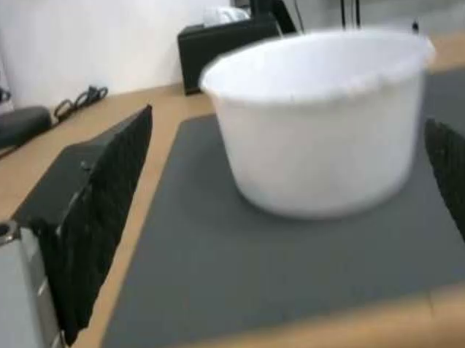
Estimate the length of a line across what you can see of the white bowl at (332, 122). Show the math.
Physical size ~ 17.3 cm
Edge pixels: (224, 140), (419, 109)
Size in pixels = sqrt((419 - 224)**2 + (140 - 109)**2) = 197 px
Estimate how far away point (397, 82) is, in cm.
26.9
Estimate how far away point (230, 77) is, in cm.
41.4
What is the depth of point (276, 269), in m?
0.270
